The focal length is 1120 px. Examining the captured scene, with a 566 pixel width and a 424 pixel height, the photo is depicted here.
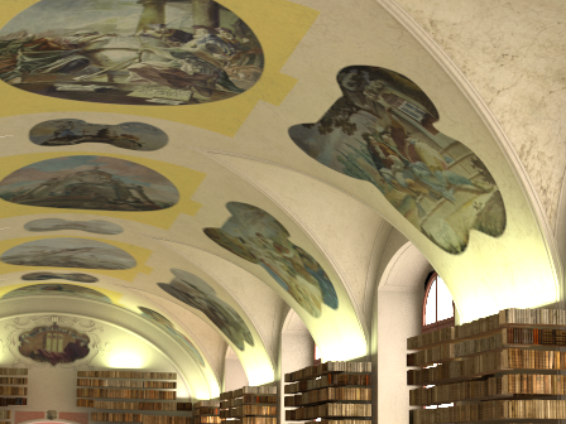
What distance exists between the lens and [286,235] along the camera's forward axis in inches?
880

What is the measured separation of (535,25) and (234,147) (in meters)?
7.10

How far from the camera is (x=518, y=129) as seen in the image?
1423 centimetres

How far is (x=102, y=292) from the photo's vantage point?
3668 centimetres

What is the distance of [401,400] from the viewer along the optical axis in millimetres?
21688

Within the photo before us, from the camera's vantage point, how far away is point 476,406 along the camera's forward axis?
1472 centimetres

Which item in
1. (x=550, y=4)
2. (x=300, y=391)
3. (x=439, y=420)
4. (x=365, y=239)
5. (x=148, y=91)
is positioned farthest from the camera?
(x=300, y=391)

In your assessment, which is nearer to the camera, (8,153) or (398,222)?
(398,222)

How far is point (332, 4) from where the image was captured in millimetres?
13411

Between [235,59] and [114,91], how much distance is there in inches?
102

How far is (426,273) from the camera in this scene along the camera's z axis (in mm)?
21953

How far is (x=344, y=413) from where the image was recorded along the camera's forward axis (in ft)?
70.2

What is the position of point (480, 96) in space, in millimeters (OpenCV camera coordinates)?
(2343, -1361, 13934)

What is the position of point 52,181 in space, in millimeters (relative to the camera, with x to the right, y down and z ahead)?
(-4679, -639, 22590)

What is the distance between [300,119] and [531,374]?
5014 millimetres

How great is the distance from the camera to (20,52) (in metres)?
15.3

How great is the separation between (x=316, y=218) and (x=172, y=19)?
7498 mm

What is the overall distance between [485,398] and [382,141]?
3927 mm

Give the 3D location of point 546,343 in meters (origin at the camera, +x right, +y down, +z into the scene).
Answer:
(3.22, 1.64, 14.08)

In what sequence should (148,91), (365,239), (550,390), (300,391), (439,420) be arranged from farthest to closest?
(300,391) → (365,239) → (148,91) → (439,420) → (550,390)

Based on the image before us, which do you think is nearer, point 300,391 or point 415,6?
point 415,6

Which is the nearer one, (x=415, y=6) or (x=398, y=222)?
(x=415, y=6)

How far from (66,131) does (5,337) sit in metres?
19.8
